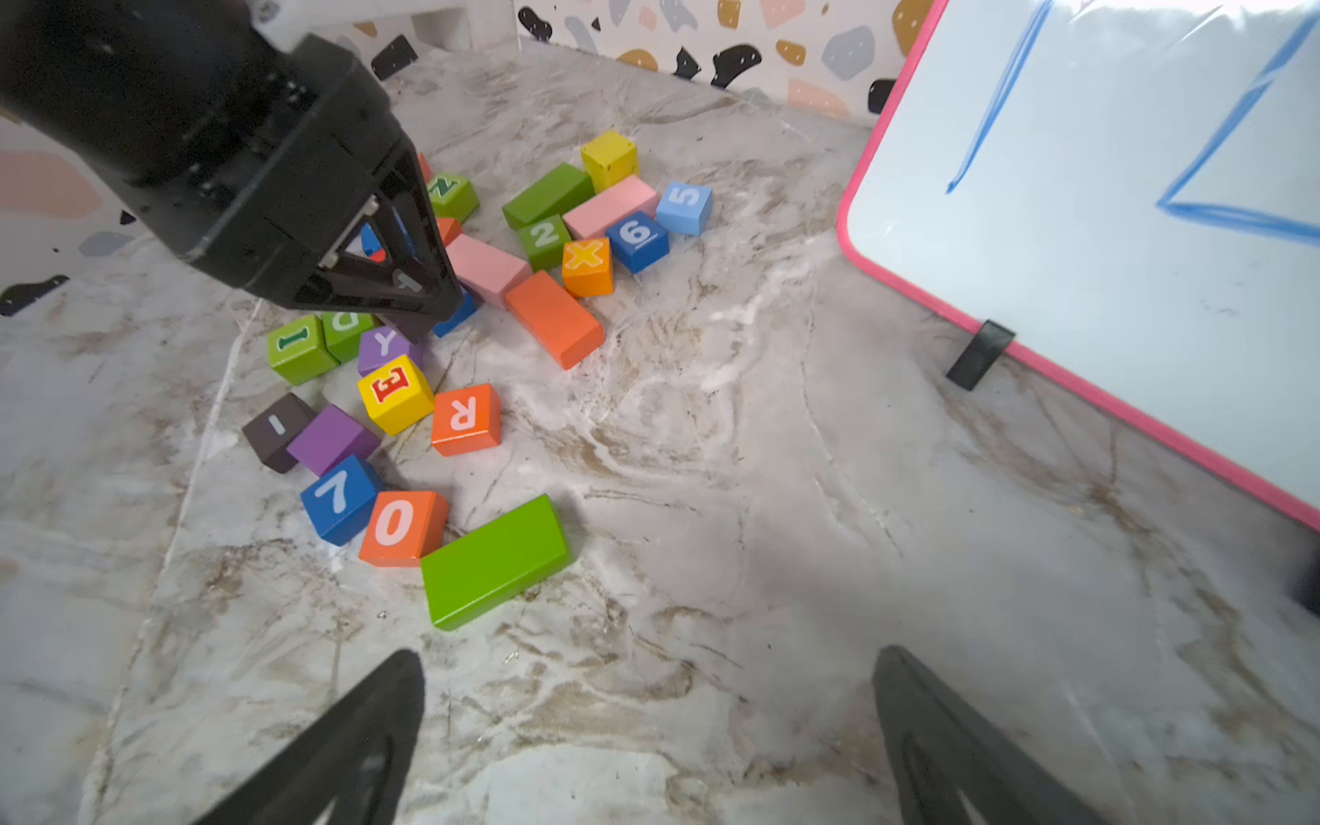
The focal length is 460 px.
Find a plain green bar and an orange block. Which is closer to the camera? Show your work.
Plain green bar: at (478, 571), depth: about 19.6 cm
Orange block: at (465, 425), depth: about 23.4 cm
Depths: 19.6 < 23.4
Answer: plain green bar
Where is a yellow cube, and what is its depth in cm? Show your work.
Position in the image: (396, 388)
Edges: (368, 413), (425, 378)
Span in the image = sqrt((425 - 368)^2 + (413 - 378)^2) = 67 px
True span: about 3.3 cm
Depth = focal length * true span / span in the image = 460 * 3.3 / 67 = 22.7 cm
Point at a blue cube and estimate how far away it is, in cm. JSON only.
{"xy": [336, 500], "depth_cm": 22.0}
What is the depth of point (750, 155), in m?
0.345
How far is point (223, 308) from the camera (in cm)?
32.4
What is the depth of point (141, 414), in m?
0.282
